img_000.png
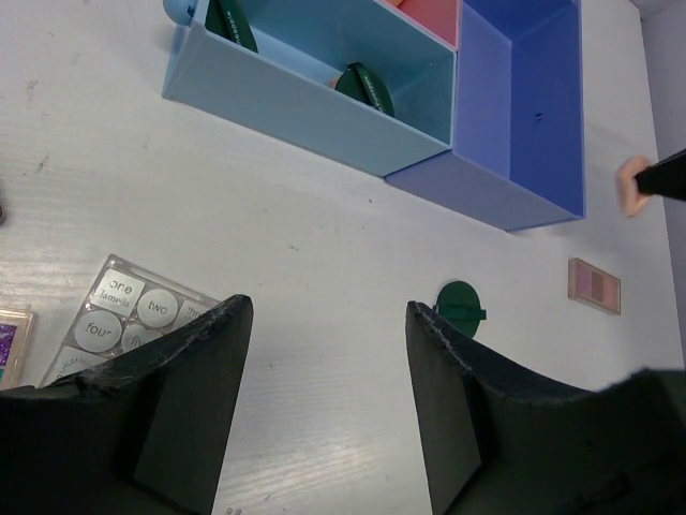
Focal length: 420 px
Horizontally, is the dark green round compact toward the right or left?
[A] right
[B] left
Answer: A
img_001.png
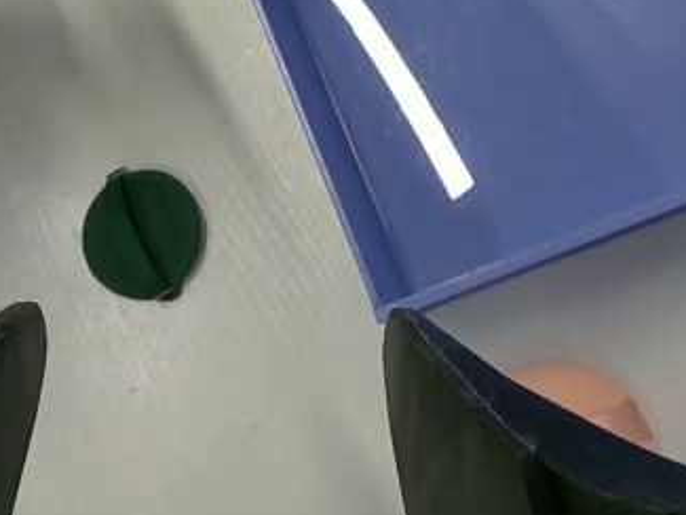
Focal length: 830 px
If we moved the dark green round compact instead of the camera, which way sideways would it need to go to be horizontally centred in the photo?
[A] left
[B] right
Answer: B
